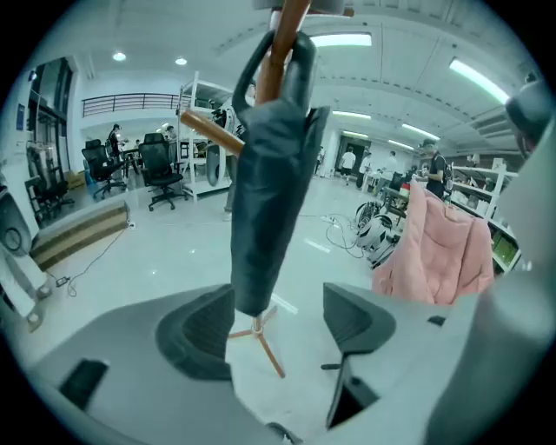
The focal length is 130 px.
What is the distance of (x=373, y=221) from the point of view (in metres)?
1.228

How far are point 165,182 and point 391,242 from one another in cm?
261.6

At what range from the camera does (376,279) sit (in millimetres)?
560

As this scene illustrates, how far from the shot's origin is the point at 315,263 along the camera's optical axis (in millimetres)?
1046

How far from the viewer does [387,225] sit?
1.156 meters

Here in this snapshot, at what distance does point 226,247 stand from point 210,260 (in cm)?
18.6

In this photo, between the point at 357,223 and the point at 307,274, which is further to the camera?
the point at 357,223

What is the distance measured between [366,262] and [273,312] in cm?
100.3

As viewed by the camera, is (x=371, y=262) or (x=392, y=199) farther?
(x=392, y=199)

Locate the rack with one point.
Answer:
(282,43)

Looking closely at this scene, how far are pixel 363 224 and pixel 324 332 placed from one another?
148.3cm

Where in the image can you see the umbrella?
(269, 173)

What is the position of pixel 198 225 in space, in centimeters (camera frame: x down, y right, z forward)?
(3.2, -86.8, 128.4)

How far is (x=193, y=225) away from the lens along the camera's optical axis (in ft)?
4.166

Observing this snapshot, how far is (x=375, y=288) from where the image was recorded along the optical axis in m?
0.523

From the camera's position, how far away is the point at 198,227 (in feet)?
4.111

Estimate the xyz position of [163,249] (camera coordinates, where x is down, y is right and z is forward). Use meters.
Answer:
(0.228, -0.991, 0.903)

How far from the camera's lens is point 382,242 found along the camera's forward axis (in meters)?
1.033

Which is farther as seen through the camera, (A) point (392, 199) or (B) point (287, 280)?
(A) point (392, 199)
